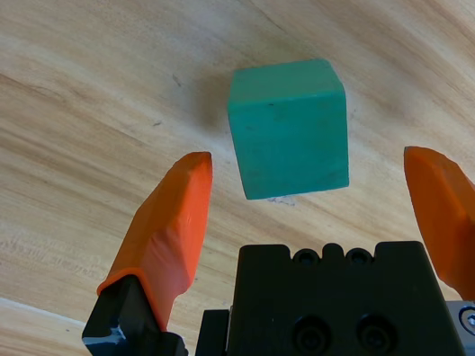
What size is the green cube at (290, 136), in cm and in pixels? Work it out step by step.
Actual size ≈ 5.4 cm
Edges: (281, 64), (298, 193)
Size in pixels = √((298 − 281)² + (193 − 64)²) = 130 px
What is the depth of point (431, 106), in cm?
16.5
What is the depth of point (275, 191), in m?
0.134
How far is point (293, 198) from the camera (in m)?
0.185
